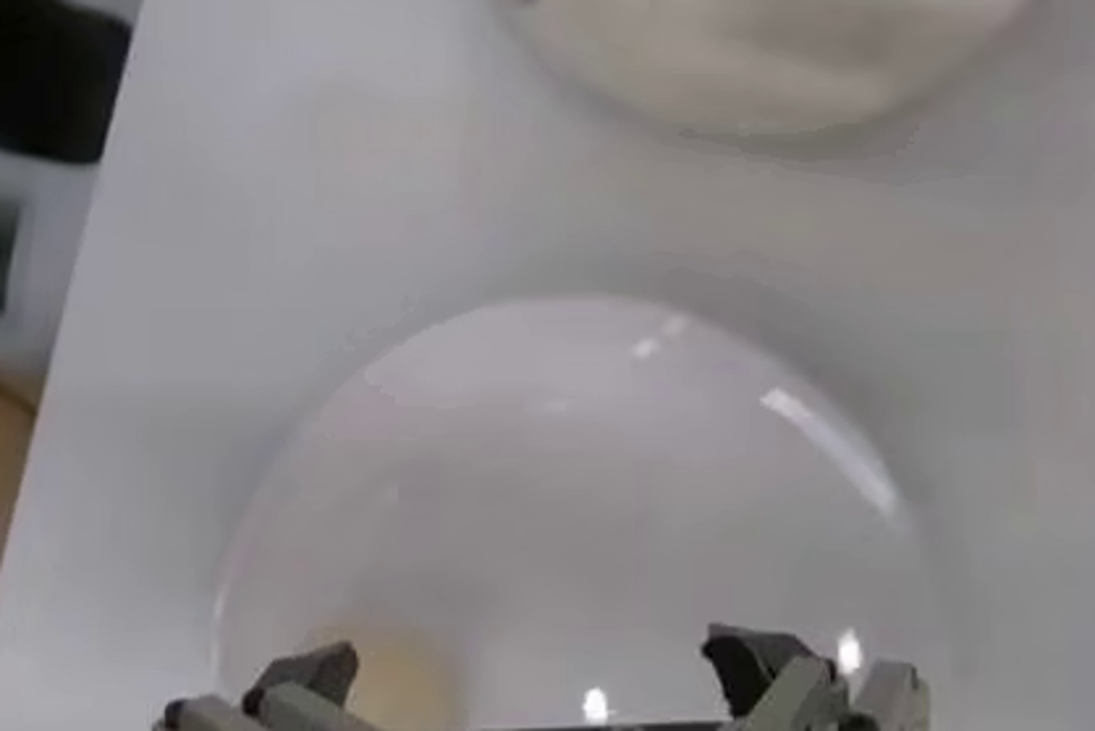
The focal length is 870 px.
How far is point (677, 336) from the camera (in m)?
0.389
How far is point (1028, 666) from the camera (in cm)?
40.5
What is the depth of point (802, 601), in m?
0.395
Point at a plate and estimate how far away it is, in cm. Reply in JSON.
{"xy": [561, 451], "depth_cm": 39.0}
